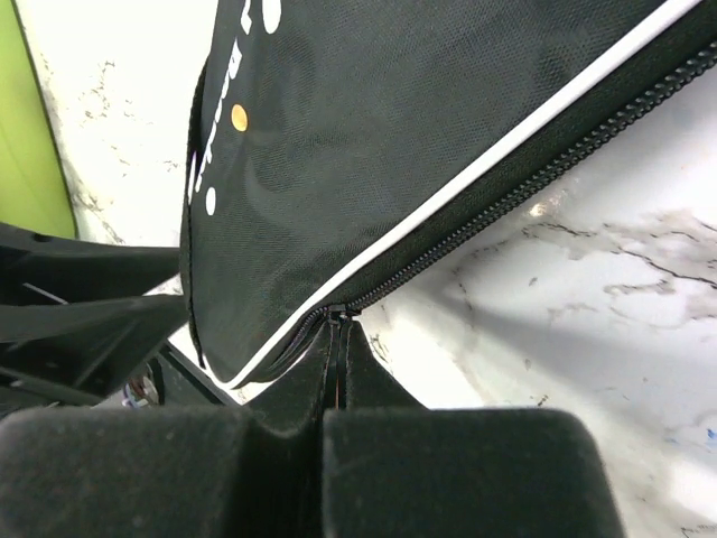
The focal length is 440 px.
Estimate the true distance between the bag seen at [392, 146] and the green tray seen at [29, 135]. It comes to 42.4 cm.
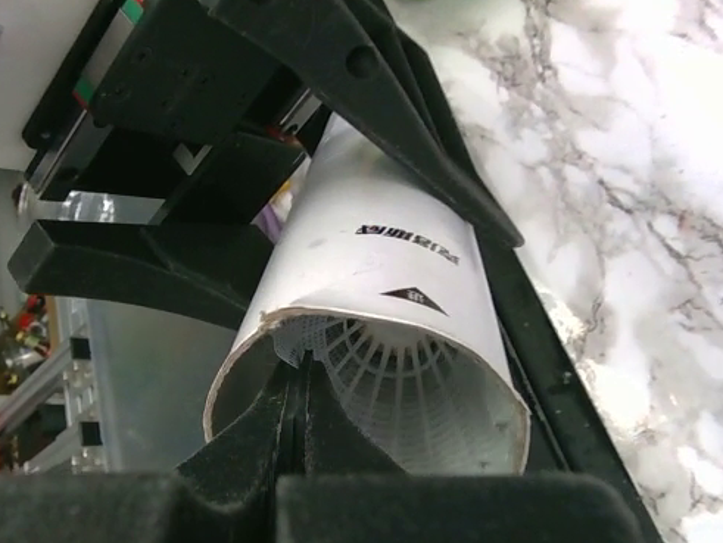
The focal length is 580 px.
Estimate the true distance between the point at [602, 417] and the tube seen at [396, 255]. It comes to 26.5 cm.
